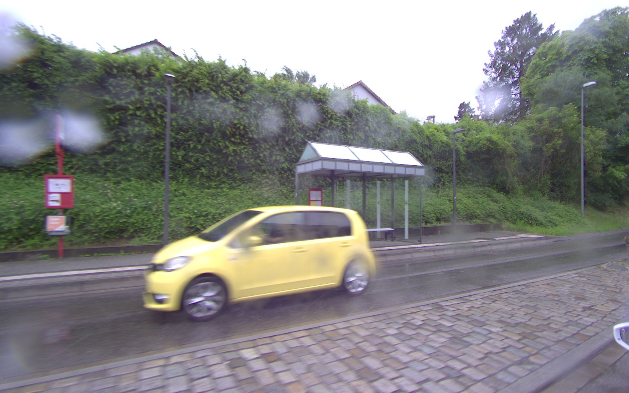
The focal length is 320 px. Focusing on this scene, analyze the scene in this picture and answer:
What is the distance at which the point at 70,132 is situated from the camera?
31.7ft

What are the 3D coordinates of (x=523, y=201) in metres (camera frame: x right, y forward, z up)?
(12.38, 19.34, -0.15)

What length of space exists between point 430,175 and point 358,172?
686 cm

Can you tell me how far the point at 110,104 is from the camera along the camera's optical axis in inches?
400

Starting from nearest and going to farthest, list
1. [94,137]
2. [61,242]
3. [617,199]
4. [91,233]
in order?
[61,242] → [91,233] → [94,137] → [617,199]

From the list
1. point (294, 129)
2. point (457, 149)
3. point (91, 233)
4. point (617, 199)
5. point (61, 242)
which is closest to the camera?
point (61, 242)

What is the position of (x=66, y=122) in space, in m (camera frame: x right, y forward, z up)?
(-7.39, 9.52, 2.16)

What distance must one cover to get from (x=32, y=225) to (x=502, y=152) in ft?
66.9

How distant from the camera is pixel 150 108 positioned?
1037cm

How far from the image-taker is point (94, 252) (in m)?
8.01

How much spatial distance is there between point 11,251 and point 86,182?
8.71 ft

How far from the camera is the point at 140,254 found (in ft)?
25.3

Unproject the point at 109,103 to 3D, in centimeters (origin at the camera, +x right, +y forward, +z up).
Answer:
(-642, 1000, 284)

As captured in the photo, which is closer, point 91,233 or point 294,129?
point 91,233

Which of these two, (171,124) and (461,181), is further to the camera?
(461,181)

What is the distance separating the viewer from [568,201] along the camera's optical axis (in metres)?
23.6

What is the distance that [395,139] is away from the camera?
617 inches

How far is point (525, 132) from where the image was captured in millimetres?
21166

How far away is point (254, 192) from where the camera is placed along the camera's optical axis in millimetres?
11747

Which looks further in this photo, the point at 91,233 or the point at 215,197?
the point at 215,197

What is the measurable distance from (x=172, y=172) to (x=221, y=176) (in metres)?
1.59

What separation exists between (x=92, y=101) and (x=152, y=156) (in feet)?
7.73

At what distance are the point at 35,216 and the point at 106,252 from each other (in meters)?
1.80
